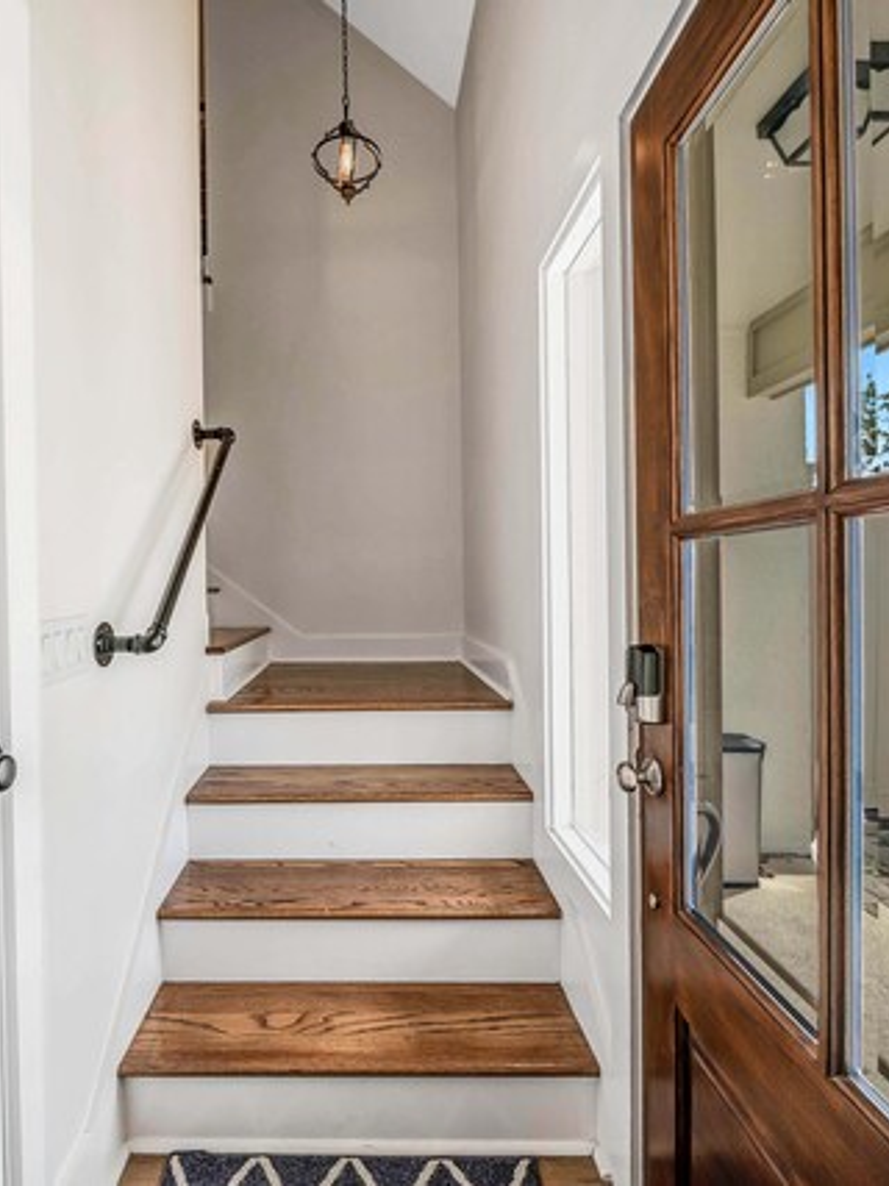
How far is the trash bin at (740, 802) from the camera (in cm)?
97.5
